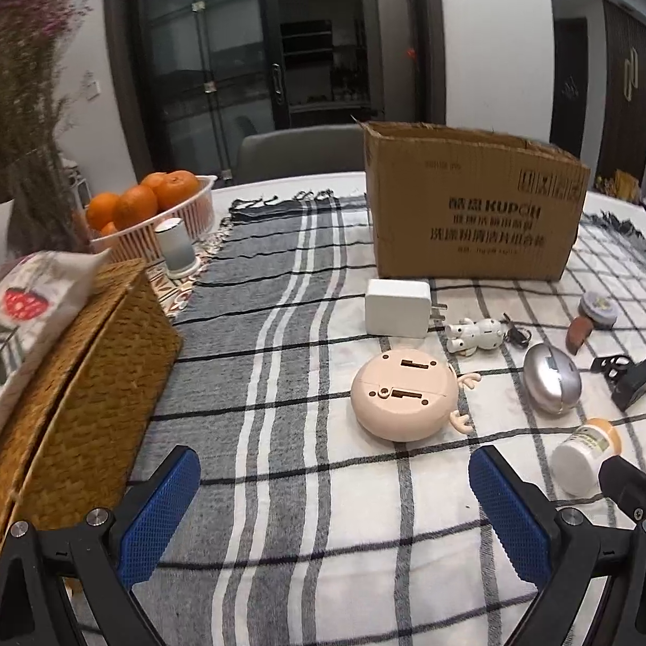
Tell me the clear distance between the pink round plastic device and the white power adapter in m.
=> 0.048
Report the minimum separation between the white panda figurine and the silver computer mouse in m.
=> 0.028
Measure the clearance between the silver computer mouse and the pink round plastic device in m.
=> 0.064
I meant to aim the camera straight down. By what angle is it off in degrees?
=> 49
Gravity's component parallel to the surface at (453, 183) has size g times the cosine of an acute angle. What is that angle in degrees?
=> 2
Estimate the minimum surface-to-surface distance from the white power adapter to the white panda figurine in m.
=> 0.015
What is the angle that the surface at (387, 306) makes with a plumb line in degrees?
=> 3
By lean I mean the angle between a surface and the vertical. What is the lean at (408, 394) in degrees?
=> 85
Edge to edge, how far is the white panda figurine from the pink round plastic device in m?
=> 0.045
